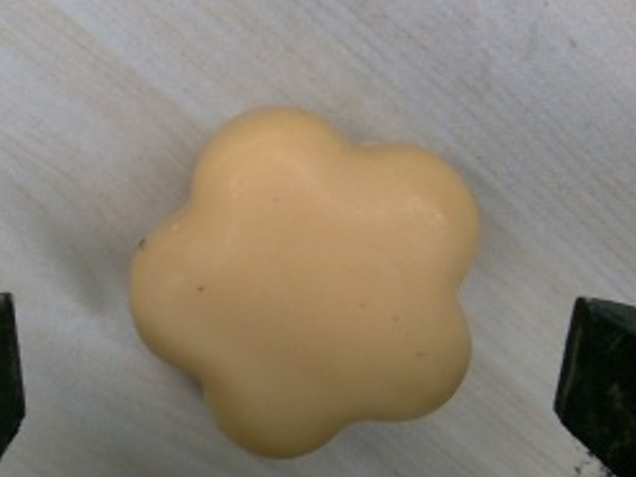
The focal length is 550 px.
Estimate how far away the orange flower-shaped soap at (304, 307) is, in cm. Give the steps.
Physical size: about 6.3 cm
Opposite edges: (222, 430), (412, 148)
Size in pixels = sqrt((412 - 222)^2 + (430 - 148)^2) = 340 px
Distance = focal length * physical size / size in pixels = 550 * 6.3 / 340 = 10.2 cm
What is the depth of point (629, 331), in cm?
7.4
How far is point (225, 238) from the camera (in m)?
0.093
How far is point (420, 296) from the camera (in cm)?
9.4
